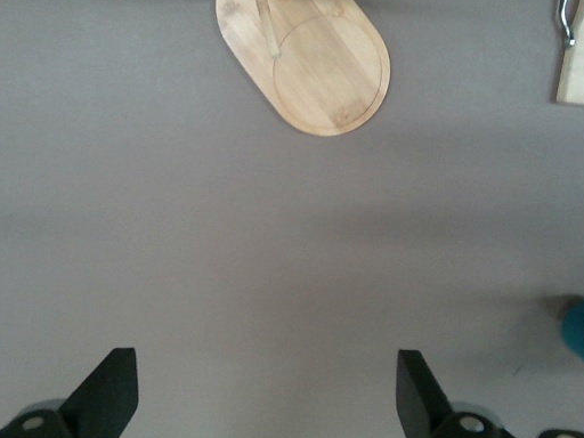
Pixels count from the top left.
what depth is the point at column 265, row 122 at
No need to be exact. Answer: around 20 inches
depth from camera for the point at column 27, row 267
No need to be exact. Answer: around 21 inches
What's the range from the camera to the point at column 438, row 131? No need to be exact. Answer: around 20 inches
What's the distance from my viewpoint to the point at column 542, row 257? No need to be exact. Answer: around 22 inches
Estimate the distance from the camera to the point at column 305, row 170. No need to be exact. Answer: around 20 inches
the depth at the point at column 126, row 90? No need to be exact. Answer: around 19 inches
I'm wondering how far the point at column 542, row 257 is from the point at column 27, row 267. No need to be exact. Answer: around 25 inches
